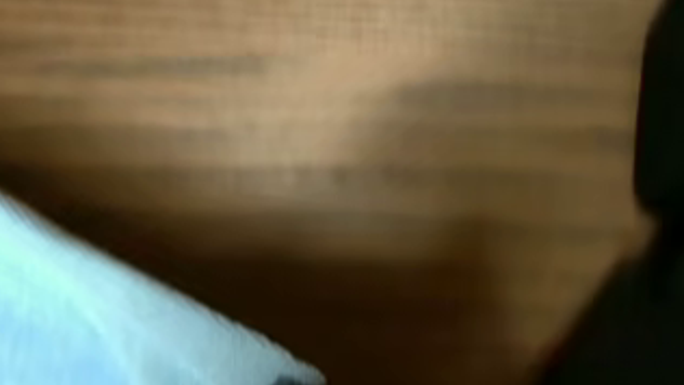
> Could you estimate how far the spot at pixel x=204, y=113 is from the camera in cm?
roughly 16.9 cm
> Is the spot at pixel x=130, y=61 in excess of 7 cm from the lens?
yep
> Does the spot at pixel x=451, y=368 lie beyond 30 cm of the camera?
nope
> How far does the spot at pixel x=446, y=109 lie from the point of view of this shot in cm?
roughly 16.4 cm
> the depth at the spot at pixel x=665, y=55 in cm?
roughly 15.6 cm
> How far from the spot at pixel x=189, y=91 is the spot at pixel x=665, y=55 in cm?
roughly 10.9 cm
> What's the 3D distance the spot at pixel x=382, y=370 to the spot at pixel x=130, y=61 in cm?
roughly 9.7 cm
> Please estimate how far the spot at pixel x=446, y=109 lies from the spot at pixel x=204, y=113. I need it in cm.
roughly 5.8 cm
